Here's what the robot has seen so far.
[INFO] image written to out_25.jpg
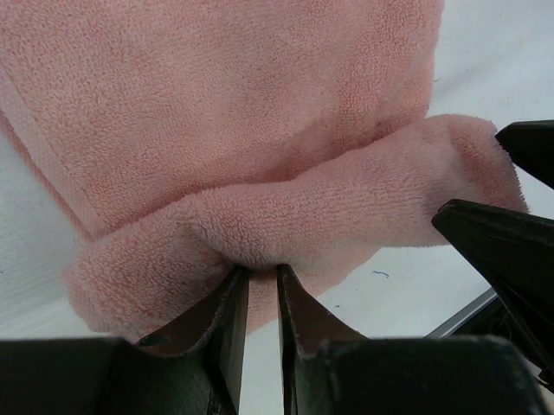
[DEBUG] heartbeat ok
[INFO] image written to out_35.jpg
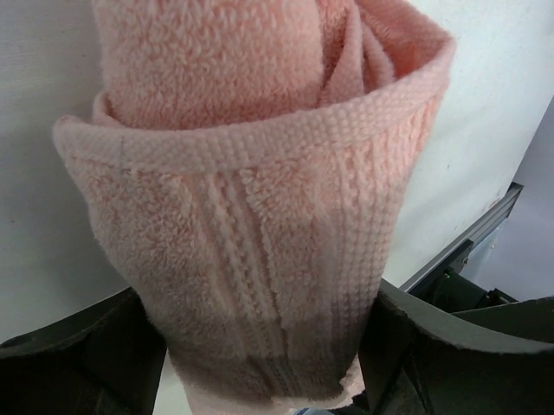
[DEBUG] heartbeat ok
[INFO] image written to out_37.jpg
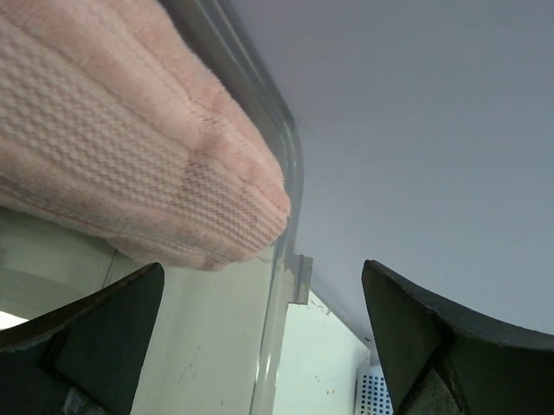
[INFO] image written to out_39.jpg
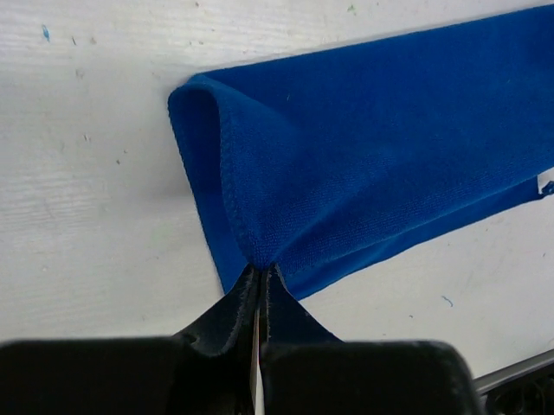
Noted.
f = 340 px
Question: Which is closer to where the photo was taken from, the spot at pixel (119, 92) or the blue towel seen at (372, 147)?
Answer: spot at pixel (119, 92)

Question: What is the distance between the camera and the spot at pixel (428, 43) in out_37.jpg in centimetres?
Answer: 15.8

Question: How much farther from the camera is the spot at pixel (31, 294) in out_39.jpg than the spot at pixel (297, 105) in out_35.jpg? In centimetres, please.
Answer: 11.2

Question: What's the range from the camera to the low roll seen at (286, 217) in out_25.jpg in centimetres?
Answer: 12.2

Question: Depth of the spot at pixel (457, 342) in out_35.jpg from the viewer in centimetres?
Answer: 6.5

